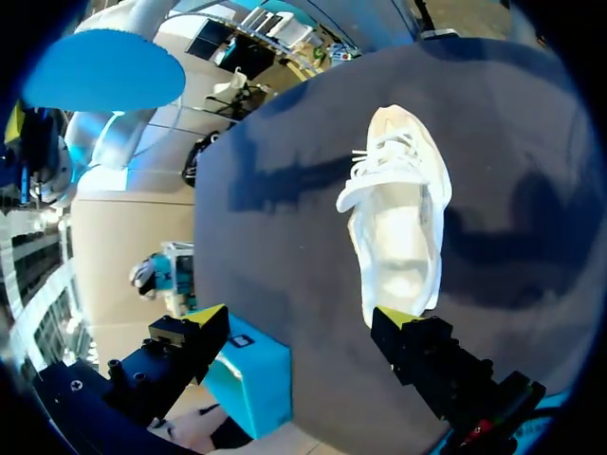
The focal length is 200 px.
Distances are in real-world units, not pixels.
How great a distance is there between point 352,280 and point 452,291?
16.4cm

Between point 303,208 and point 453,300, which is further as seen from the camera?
point 303,208

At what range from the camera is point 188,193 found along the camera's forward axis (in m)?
1.992

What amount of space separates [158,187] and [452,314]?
7.778 feet

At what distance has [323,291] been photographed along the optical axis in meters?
0.355

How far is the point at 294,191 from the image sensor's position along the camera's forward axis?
0.406 m

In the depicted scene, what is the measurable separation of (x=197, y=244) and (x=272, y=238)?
53.4 centimetres

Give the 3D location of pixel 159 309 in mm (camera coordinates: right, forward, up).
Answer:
(-1774, 1913, -965)

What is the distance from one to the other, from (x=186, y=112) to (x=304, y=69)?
130.0 cm

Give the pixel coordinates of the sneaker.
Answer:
(398, 228)

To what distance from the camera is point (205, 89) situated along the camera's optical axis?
5.438ft

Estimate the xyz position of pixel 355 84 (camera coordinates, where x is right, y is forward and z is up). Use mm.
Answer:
(103, 301, 285)

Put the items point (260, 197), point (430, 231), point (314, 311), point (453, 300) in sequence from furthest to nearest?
point (260, 197)
point (314, 311)
point (453, 300)
point (430, 231)

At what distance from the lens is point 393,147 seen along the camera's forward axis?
0.180 meters

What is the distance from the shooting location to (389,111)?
0.206 metres

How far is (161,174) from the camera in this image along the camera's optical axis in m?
1.690

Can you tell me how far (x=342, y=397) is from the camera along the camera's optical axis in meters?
0.310

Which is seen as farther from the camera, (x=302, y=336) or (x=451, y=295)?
(x=302, y=336)
